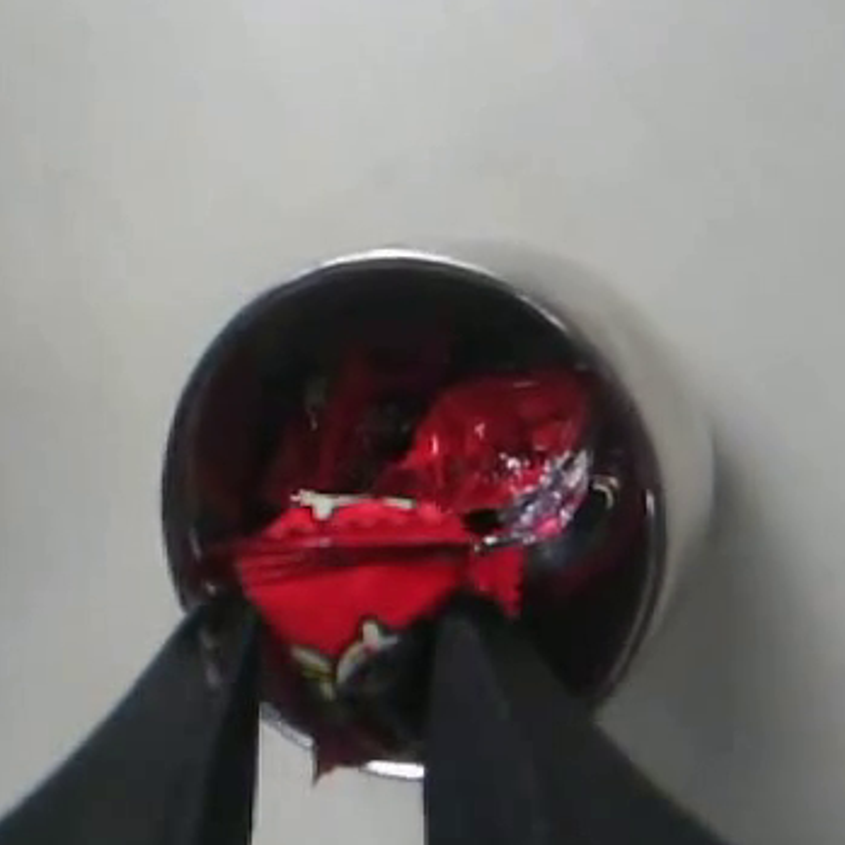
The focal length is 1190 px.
How far across, left or right, is the small rounded shiny steel cup near 533,301 from the jaws, in centimetres?
Right by 2.2 cm
How far in the gripper's pointing direction does the small rounded shiny steel cup near 533,301 lie beyond the fingertips, in centimetres?
3.5 cm
Give the vertical distance between the gripper's pointing direction and the small rounded shiny steel cup near 533,301 in the hand-mounted camera view. Report lengths in centimetres.
Up by 2.8 cm
